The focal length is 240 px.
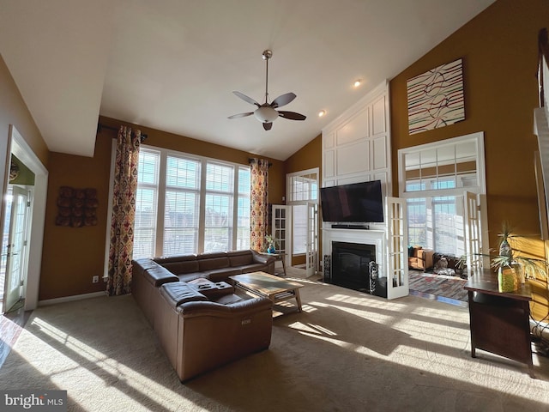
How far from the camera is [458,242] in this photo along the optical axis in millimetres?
7055

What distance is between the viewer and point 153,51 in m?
3.46

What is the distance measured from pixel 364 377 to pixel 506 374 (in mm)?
1389

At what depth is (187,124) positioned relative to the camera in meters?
5.16

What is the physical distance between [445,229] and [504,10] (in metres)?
5.51

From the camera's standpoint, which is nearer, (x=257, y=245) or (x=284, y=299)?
(x=284, y=299)

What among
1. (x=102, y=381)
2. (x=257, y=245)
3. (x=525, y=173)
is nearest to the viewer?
(x=102, y=381)

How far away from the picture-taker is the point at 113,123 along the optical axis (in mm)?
4645

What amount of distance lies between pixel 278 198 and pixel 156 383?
565 cm

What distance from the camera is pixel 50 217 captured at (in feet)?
13.3

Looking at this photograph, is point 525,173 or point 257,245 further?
point 257,245

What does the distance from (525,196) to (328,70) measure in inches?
148

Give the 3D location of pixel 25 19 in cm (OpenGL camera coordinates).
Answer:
(-176, 132, -169)

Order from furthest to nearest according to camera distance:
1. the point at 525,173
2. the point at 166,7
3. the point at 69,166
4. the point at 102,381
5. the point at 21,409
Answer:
1. the point at 69,166
2. the point at 525,173
3. the point at 166,7
4. the point at 102,381
5. the point at 21,409

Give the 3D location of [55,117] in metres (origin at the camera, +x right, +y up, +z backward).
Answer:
(-2.75, 1.11, -2.98)

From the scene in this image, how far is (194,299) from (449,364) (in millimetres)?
2691

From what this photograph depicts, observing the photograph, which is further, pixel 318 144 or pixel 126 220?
pixel 318 144

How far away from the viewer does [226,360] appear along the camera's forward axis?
2.38 meters

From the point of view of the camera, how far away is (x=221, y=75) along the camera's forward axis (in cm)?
412

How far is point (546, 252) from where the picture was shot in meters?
3.16

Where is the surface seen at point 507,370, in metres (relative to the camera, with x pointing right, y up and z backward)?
(2.30, -1.62, -2.35)

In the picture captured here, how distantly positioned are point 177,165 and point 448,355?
18.4 feet

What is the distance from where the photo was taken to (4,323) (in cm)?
323
